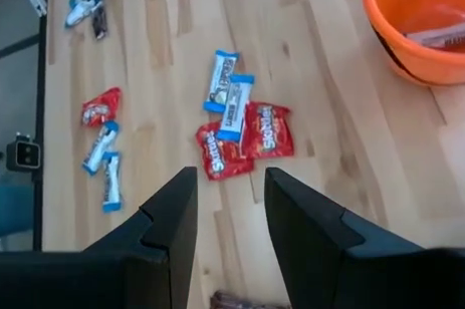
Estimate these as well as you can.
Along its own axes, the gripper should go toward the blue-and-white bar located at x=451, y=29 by twenty-six centimetres right and three centimetres up.
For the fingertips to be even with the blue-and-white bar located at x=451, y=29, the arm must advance twenty-eight centimetres.
